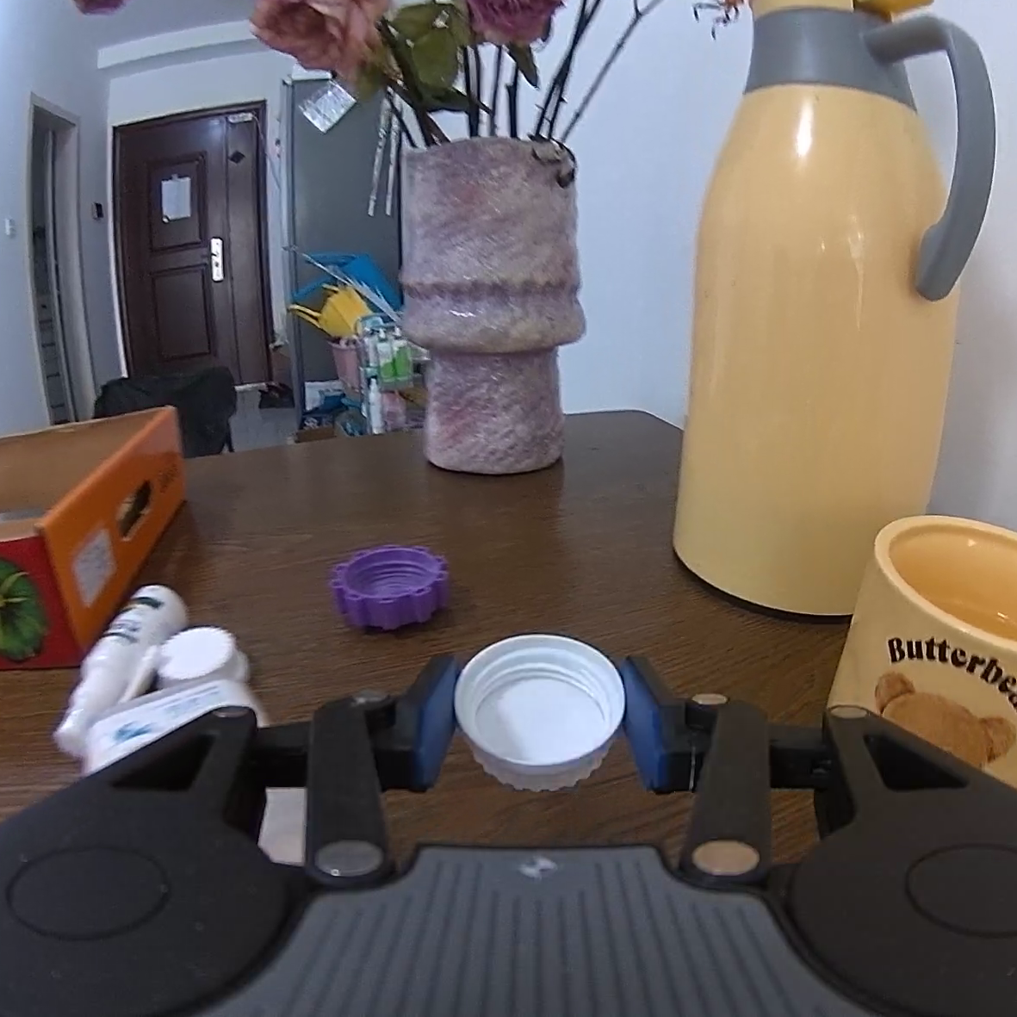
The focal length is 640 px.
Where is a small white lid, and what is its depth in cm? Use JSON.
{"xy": [200, 654], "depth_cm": 23.4}
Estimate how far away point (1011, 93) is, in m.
0.244
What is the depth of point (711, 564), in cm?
31.3
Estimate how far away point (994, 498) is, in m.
0.339
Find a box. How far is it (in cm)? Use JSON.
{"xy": [65, 551], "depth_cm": 23.3}
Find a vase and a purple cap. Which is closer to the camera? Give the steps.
Vase: at (491, 311), depth: about 40.7 cm
Purple cap: at (391, 574), depth: about 30.2 cm
Depths: 30.2 < 40.7
Answer: purple cap
